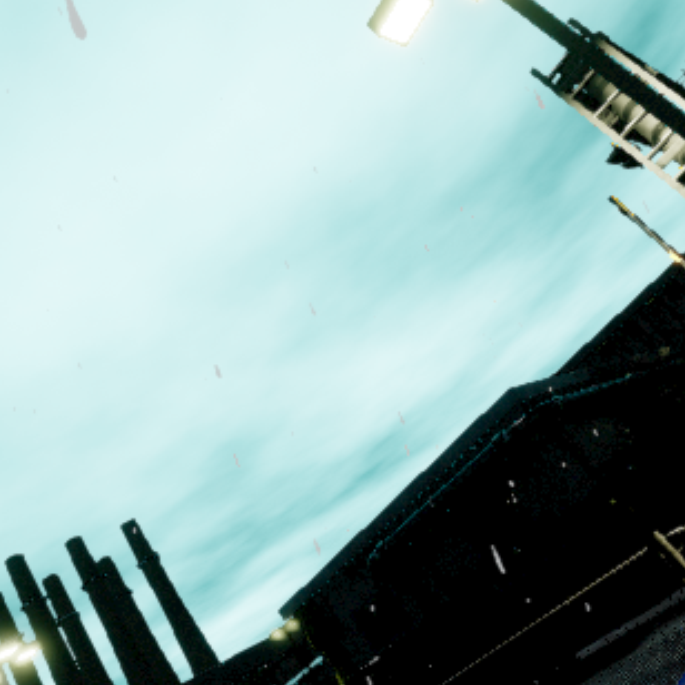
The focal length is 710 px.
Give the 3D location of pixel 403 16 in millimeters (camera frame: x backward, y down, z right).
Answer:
(-9568, -4205, 707)

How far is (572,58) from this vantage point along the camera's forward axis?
1115 centimetres

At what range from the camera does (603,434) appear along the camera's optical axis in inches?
1559

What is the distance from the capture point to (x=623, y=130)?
11.6 meters

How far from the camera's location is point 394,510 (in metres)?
39.2

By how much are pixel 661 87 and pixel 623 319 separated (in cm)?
5407

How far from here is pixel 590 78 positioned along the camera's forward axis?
1077cm

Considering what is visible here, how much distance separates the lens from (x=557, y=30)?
8.37 m

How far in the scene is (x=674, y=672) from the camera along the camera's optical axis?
1935 centimetres

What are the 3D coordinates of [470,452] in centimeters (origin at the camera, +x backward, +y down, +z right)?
(-3749, 574, 625)

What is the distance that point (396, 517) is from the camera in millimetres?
39625

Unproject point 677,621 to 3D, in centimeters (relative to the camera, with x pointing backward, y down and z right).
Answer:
(-2602, 973, 1133)

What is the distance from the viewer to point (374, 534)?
40119 mm
